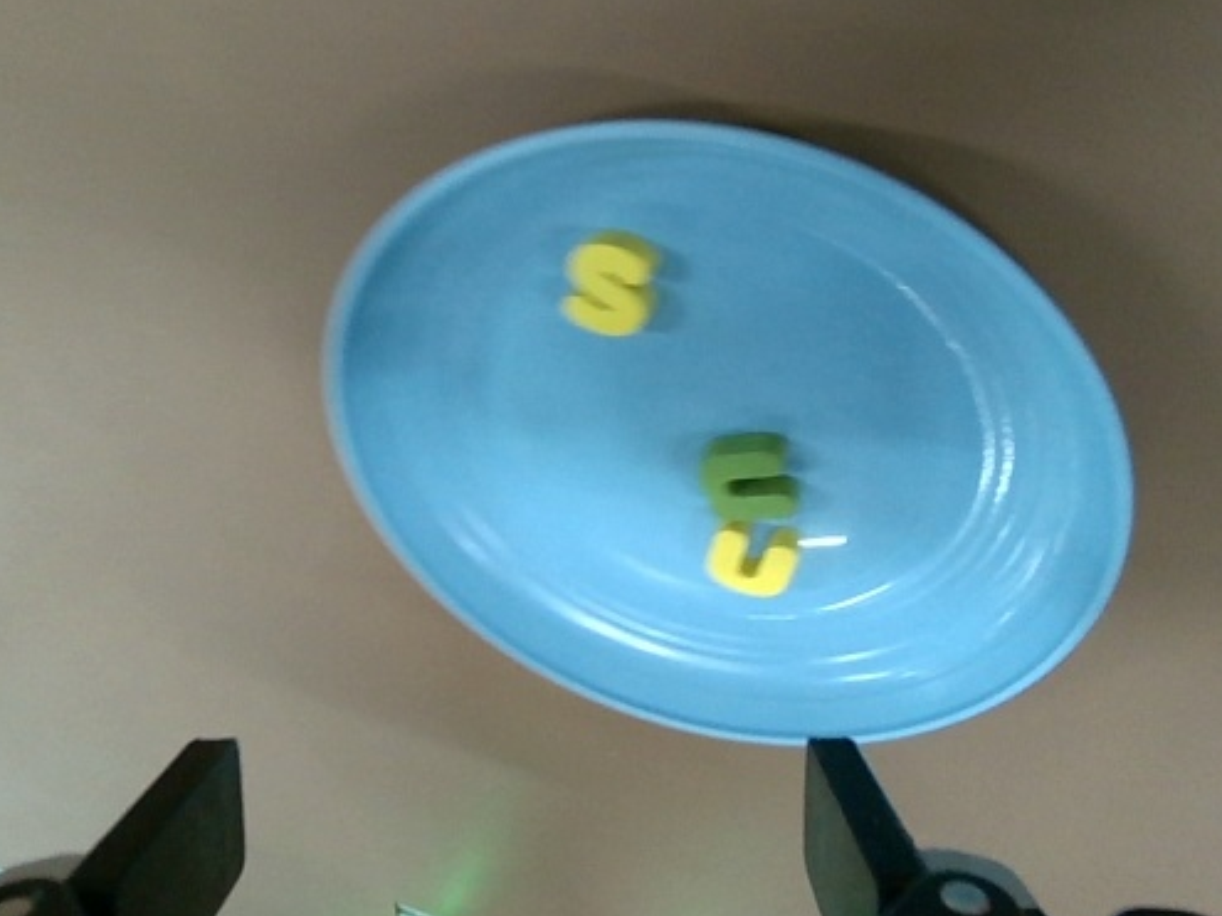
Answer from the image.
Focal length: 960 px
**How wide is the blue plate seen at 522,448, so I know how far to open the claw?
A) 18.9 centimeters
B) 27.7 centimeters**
A)

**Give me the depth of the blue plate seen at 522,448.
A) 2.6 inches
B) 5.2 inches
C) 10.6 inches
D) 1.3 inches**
C)

